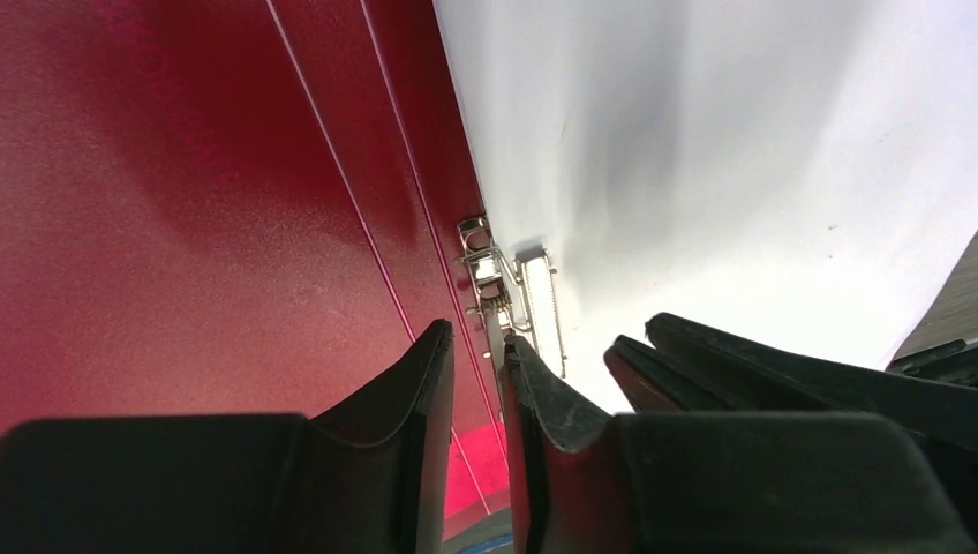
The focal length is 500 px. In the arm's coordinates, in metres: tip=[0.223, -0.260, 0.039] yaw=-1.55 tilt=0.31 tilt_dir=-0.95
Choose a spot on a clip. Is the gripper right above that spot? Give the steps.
Clip: pixel (487, 270)
Going straight down, the gripper lands at: (459, 285)
Offset right in the picture ≈ 0.009 m
Offset up in the picture ≈ 0.006 m
Picture right, in the arm's axes = (cos(yaw), sin(yaw)) = (cos(-1.55), sin(-1.55)) = (0.021, -1.000)
Picture up, in the arm's axes = (-sin(yaw), cos(yaw)) = (1.000, 0.021)
Move = offset right × picture right + offset up × picture up = 0.009 × (0.021, -1.000) + 0.006 × (1.000, 0.021) = (0.006, -0.009) m
New position = tip + move = (0.223, -0.260) + (0.006, -0.009) = (0.229, -0.269) m
Distance to move = √(0.006² + (-0.009)²) = 0.011 m
Lined up (within 0.02 m)? 0.011 < 0.02, so yes
